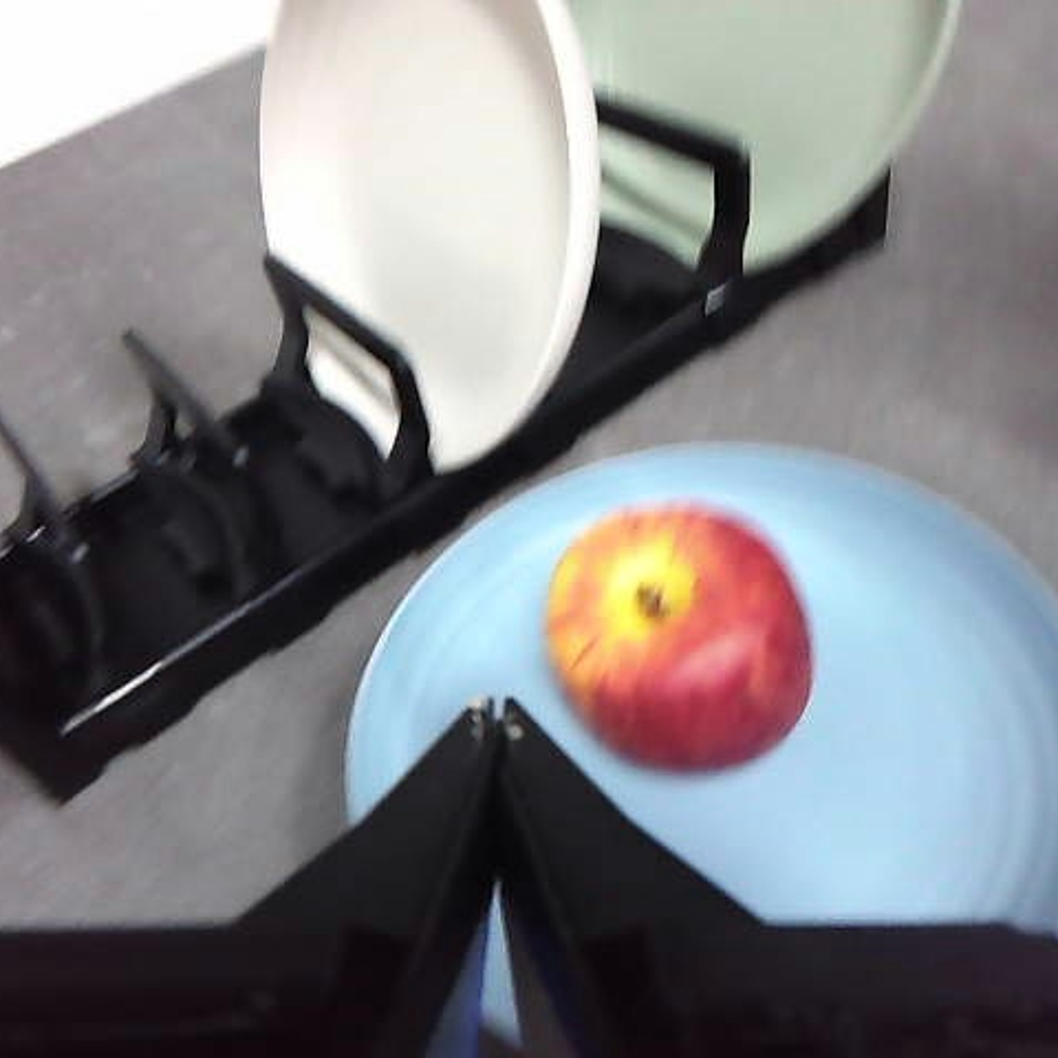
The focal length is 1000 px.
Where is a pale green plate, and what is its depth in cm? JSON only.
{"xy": [765, 102], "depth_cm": 39.2}
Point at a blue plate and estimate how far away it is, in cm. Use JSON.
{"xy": [964, 730], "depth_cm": 27.1}
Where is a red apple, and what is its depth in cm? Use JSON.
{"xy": [682, 640], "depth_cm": 24.7}
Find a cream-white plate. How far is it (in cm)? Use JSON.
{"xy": [426, 210], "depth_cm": 37.2}
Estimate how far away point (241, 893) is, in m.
0.29
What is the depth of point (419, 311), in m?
0.38
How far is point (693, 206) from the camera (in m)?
0.41
